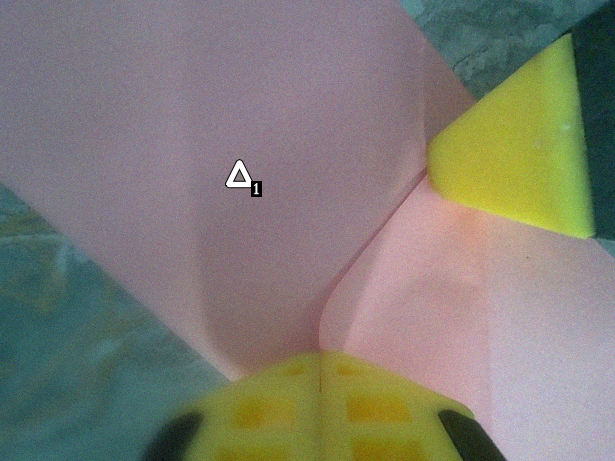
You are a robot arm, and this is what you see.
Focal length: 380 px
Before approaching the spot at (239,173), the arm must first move 1.9 centimeters to the left and 4.5 centimeters up.
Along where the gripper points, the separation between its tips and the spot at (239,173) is 1.8 centimeters.
